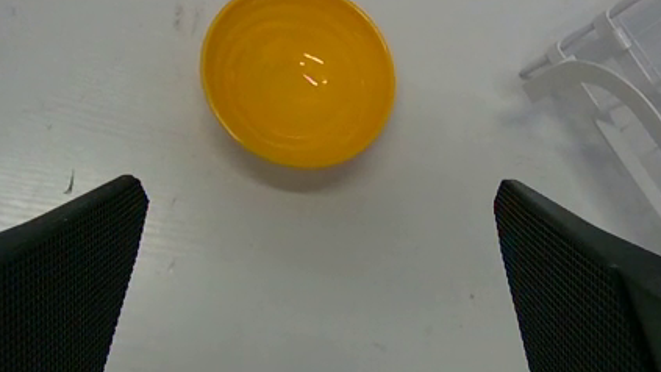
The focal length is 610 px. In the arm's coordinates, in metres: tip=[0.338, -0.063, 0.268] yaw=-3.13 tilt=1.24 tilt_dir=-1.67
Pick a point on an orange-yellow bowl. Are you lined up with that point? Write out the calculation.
Orange-yellow bowl: pixel (297, 63)
Where the gripper would land, going straight down: (203, 277)
Error right in the image ~ 0.049 m
Error up in the image ~ 0.142 m
Image right, in the arm's axes = (cos(yaw), sin(yaw)) = (cos(-3.13), sin(-3.13)) = (-1.000, -0.012)
Image up, in the arm's axes = (-sin(yaw), cos(yaw)) = (0.012, -1.000)
Move = error right * image right + error up * image up = 0.049 * (-1.000, -0.012) + 0.142 * (0.012, -1.000) = (-0.047, -0.143) m
New position = tip + move = (0.338, -0.063) + (-0.047, -0.143) = (0.291, -0.206) m
Length of the move = sqrt((-0.047)**2 + (-0.143)**2) = 0.151 m
Lined up (within 0.02 m)? 0.151 >= 0.02, so no
